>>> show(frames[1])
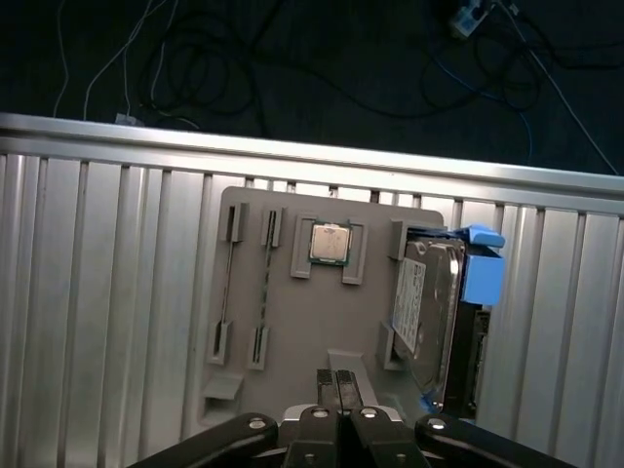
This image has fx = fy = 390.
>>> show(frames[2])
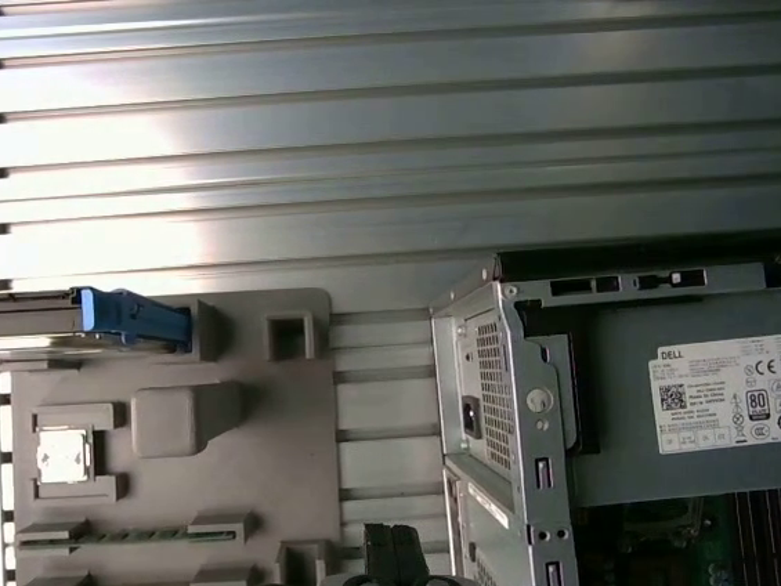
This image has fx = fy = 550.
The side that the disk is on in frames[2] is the left.
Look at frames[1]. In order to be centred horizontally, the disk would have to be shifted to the left.
